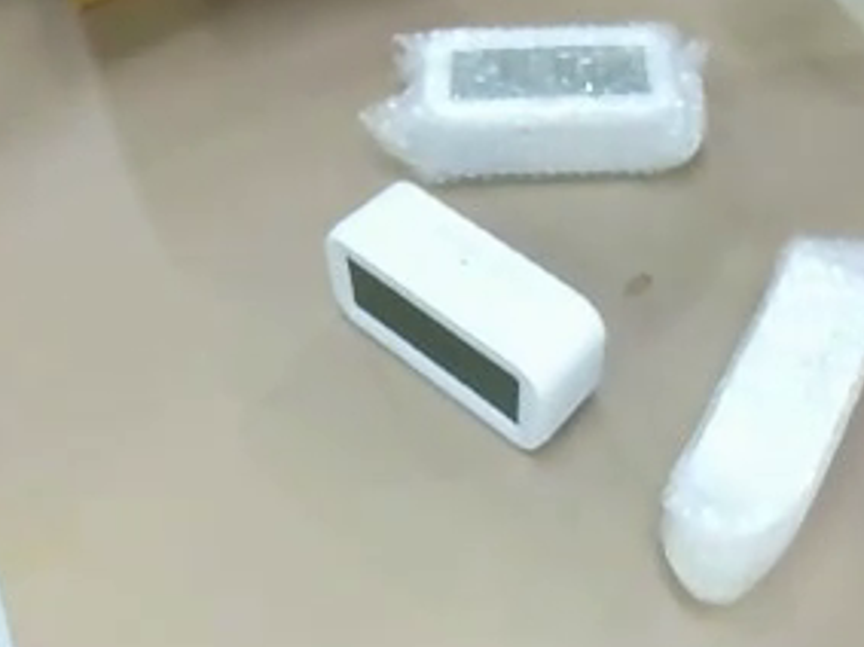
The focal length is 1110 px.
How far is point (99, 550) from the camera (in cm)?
50.2
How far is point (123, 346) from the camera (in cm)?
56.0
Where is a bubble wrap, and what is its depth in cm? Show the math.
Pixel: (746, 477)
Opposite edges: (718, 386), (839, 446)
Span in the image = √((839 − 718)² + (446 − 386)²) = 135 px
Physical span ≈ 5.6 cm
Distance = focal length × physical span ÷ span in the image = 1110 × 5.6 ÷ 135 = 46.0 cm
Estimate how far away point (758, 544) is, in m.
0.429
